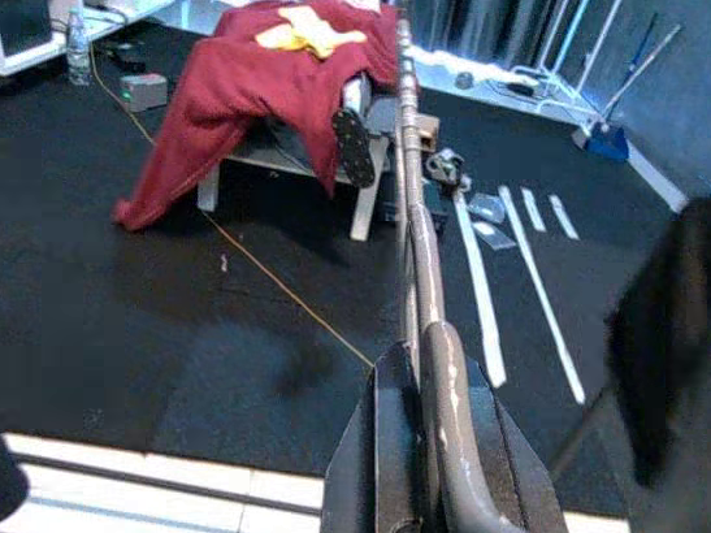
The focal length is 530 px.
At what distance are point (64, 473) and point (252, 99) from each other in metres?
0.81

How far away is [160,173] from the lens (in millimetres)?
1263

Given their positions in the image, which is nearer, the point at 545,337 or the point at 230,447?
the point at 230,447

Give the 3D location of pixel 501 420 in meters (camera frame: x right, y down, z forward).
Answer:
(0.022, 0.024, 0.080)

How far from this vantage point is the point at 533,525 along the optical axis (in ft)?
0.21

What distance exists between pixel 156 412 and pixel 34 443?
7.56 inches

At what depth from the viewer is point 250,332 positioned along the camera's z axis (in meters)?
1.19

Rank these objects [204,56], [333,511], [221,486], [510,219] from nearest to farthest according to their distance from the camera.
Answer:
[333,511], [221,486], [204,56], [510,219]

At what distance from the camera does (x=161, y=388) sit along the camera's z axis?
102.5cm

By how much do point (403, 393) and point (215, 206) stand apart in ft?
5.08

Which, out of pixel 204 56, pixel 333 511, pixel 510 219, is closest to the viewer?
pixel 333 511

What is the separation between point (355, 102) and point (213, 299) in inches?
21.80

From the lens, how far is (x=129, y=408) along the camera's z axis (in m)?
0.97

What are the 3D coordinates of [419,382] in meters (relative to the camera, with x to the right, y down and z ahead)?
(0.010, 0.019, 0.084)

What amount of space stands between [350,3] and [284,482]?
4.386ft

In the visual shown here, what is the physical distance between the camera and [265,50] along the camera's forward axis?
50.43 inches

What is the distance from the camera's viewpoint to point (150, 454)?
0.92m

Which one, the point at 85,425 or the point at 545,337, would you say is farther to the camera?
the point at 545,337

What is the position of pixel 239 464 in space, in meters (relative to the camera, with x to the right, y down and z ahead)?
(-0.204, 0.350, 0.933)

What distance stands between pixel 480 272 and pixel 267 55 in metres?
0.82

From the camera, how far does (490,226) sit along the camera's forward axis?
1804 mm

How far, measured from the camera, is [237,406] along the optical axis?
102.5cm

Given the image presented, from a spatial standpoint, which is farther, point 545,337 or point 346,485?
point 545,337
